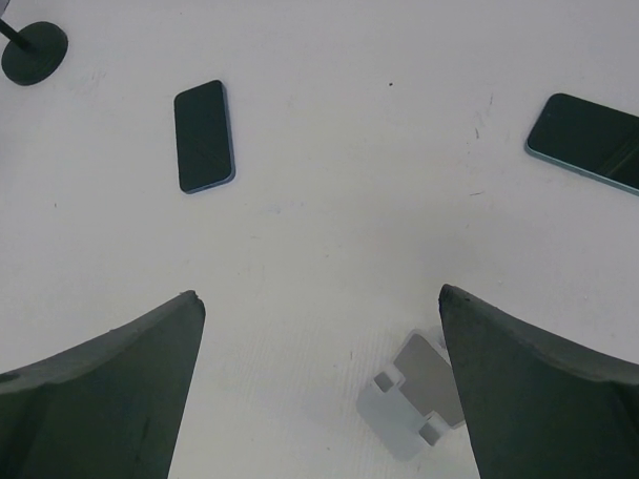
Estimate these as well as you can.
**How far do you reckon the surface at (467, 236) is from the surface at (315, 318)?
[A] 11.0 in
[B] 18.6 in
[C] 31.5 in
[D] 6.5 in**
D

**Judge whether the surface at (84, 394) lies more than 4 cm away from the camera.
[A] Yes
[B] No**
A

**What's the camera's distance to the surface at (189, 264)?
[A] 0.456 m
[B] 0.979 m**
A

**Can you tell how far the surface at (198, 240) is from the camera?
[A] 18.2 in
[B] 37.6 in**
A

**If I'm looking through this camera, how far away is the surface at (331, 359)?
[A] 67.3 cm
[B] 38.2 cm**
B

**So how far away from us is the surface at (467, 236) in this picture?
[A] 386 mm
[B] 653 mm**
A

